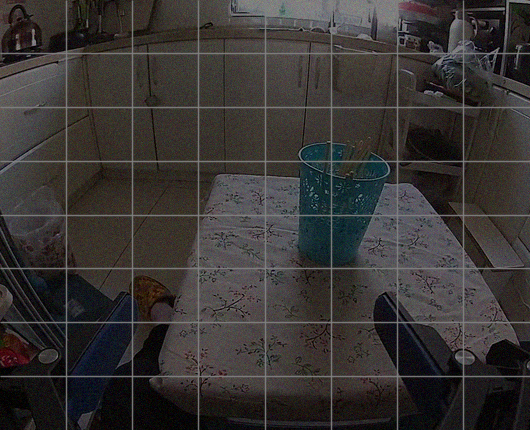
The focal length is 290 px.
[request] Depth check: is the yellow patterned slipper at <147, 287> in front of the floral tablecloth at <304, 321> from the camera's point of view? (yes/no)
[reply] No
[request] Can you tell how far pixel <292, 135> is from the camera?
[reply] Pixel <292, 135> lies at roughly 131.6 cm from the camera.
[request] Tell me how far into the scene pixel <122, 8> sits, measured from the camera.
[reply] In this image, the depth of pixel <122, 8> is roughly 130.9 cm.
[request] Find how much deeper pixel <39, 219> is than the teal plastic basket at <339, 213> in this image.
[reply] The range offset of pixel <39, 219> beyond the teal plastic basket at <339, 213> is 37.4 cm.
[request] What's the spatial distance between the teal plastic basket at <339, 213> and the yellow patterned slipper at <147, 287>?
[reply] The yellow patterned slipper at <147, 287> lies at a distance from the teal plastic basket at <339, 213> of about 64.5 cm.
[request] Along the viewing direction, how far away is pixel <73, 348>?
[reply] Relative to the camera, pixel <73, 348> sits at a depth of 6.8 cm.
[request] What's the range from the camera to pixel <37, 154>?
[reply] The camera sees pixel <37, 154> at a depth of 94.2 cm.
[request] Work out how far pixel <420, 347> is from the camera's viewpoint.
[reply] The estimated depth of pixel <420, 347> from the camera is 7.4 cm.
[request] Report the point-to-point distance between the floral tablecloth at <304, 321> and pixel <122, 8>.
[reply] The floral tablecloth at <304, 321> and pixel <122, 8> are 193.7 cm apart.
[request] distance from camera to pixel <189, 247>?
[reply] The depth at pixel <189, 247> is 111.4 cm.
